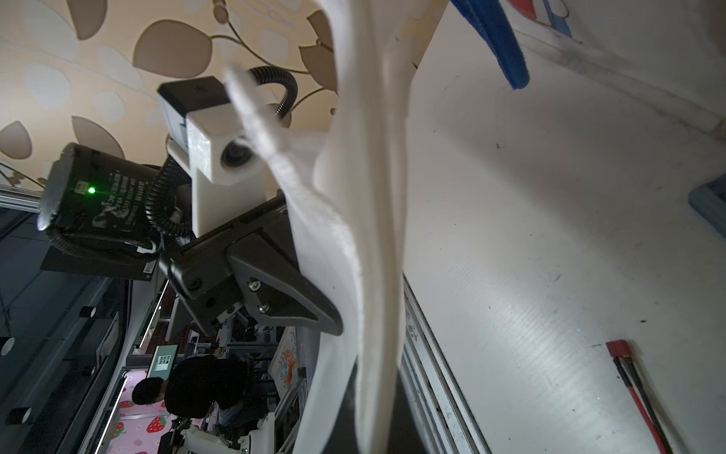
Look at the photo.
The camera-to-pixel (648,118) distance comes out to 8.8 in.
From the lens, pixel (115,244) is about 7.8 in away.
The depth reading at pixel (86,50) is 19.6 in.
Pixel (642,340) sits 7.9 in from the camera.
